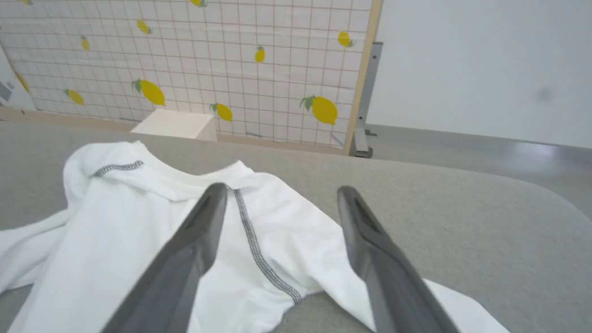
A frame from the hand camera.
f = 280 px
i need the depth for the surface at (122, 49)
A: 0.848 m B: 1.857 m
A
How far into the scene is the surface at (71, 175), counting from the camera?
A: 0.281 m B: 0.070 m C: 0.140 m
A
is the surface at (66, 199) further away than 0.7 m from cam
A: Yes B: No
B
